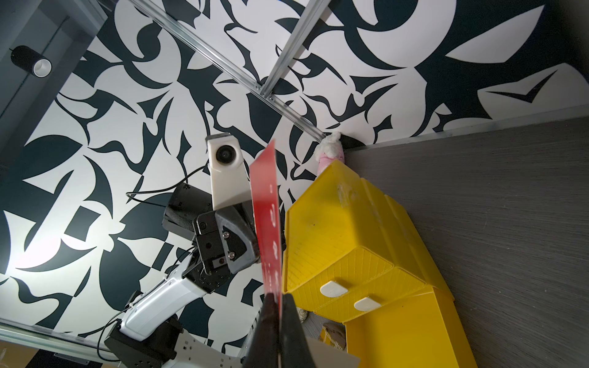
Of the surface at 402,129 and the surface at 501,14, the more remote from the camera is the surface at 402,129.
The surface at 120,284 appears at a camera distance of 715 mm.
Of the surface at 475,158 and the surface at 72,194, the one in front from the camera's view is the surface at 475,158.
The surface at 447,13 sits 321 mm from the camera.
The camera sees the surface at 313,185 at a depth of 456 mm.
